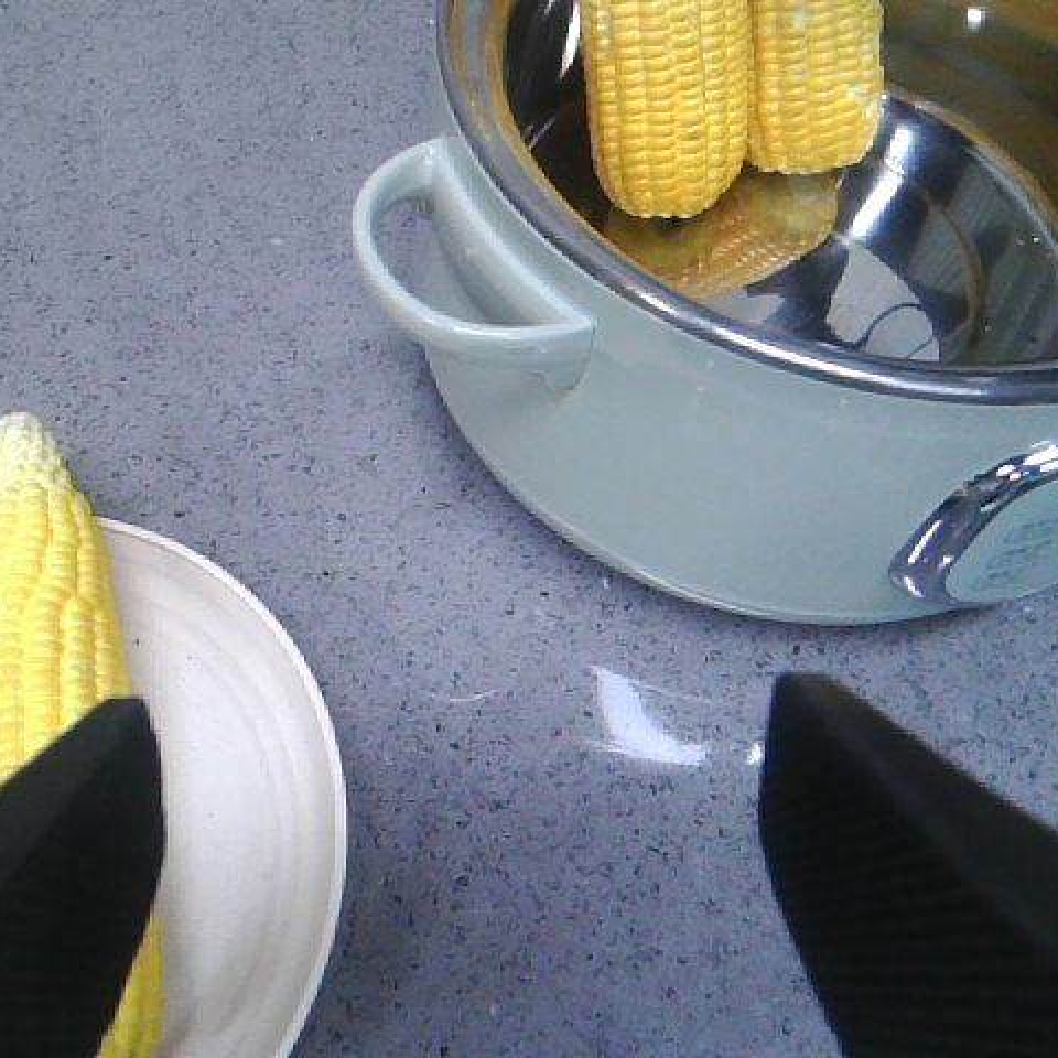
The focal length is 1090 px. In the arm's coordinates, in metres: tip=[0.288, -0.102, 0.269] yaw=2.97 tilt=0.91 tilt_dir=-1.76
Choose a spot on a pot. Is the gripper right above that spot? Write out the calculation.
Pot: at (933, 417)
Spot straight below the gripper: (418, 975)
Offset right in the picture: about 0.107 m
Offset up in the picture: about 0.099 m
Picture right, in the arm's axes = (cos(yaw), sin(yaw)) = (cos(2.97), sin(2.97)) = (-0.985, 0.171)
Picture up, in the arm's axes = (-sin(yaw), cos(yaw)) = (-0.171, -0.985)
Move = offset right * picture right + offset up * picture up = 0.107 * (-0.985, 0.171) + 0.099 * (-0.171, -0.985) = (-0.122, -0.079) m
Target = tip + move = (0.288, -0.102) + (-0.122, -0.079) = (0.166, -0.181) m
Distance to move = sqrt((-0.122)^2 + (-0.079)^2) = 0.145 m
Lined up (within 0.02 m)? 0.145 >= 0.02, so no
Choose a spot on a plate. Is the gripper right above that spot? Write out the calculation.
Plate: at (256, 803)
Spot straight below the gripper: (418, 975)
Offset right in the picture: about -0.046 m
Offset up in the picture: about 0.042 m
Picture right, in the arm's axes = (cos(yaw), sin(yaw)) = (cos(2.97), sin(2.97)) = (-0.985, 0.171)
Picture up, in the arm's axes = (-sin(yaw), cos(yaw)) = (-0.171, -0.985)
Move = offset right * picture right + offset up * picture up = -0.046 * (-0.985, 0.171) + 0.042 * (-0.171, -0.985) = (0.038, -0.049) m
Target = tip + move = (0.288, -0.102) + (0.038, -0.049) = (0.326, -0.151) m
Distance to move = sqrt(0.038^2 + (-0.049)^2) = 0.062 m
Lined up (within 0.02 m)? 0.062 >= 0.02, so no
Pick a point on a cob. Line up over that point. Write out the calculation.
Cob: at (664, 60)
Spot straight below the gripper: (418, 975)
Offset right in the picture: about 0.064 m
Offset up in the picture: about 0.234 m
Picture right, in the arm's axes = (cos(yaw), sin(yaw)) = (cos(2.97), sin(2.97)) = (-0.985, 0.171)
Picture up, in the arm's axes = (-sin(yaw), cos(yaw)) = (-0.171, -0.985)
Move = offset right * picture right + offset up * picture up = 0.064 * (-0.985, 0.171) + 0.234 * (-0.171, -0.985) = (-0.103, -0.220) m
Target = tip + move = (0.288, -0.102) + (-0.103, -0.220) = (0.185, -0.322) m
Distance to move = sqrt((-0.103)^2 + (-0.220)^2) = 0.243 m
Lined up before moving (within 0.02 m)? 0.243 >= 0.02, so no
